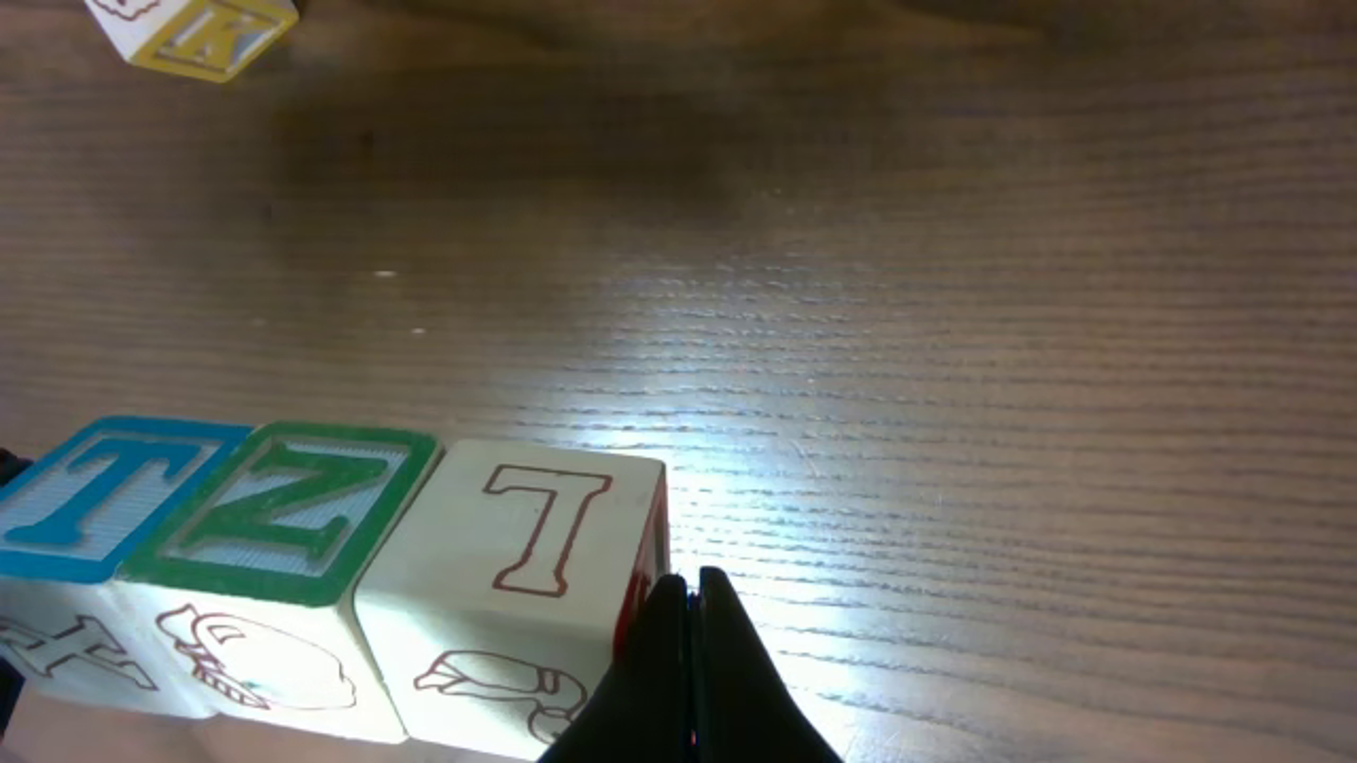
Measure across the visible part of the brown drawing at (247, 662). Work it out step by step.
Real size ≈ 2.4 cm
Endpoints: (171, 637), (354, 698)
Apparent size = sqrt((354 - 171)^2 + (698 - 637)^2) = 193 px
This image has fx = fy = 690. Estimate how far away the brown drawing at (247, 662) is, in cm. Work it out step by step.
Depth = focal length * real size / apparent size = 690 * 2.4 / 193 = 8.6 cm
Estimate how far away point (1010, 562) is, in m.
0.176
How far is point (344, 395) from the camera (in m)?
0.198
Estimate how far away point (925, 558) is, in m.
0.180
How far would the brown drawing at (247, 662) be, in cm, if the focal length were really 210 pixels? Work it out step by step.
Depth = focal length * real size / apparent size = 210 * 2.4 / 193 = 2.6 cm
